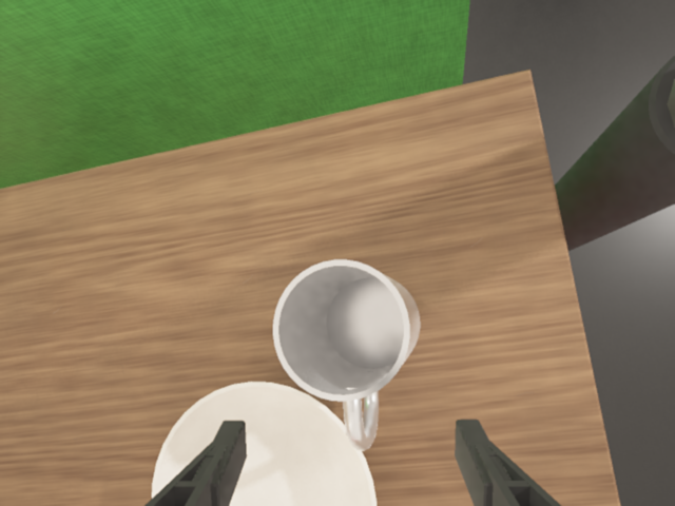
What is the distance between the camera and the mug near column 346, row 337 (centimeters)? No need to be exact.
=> 36 cm
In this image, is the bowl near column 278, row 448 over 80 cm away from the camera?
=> no
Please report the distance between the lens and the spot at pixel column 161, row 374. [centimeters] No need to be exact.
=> 39 cm
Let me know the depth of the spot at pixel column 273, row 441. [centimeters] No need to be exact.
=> 36 cm
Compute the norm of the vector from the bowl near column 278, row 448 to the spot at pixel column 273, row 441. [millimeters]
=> 7 mm
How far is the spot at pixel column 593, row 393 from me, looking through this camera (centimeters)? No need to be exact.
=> 32 cm
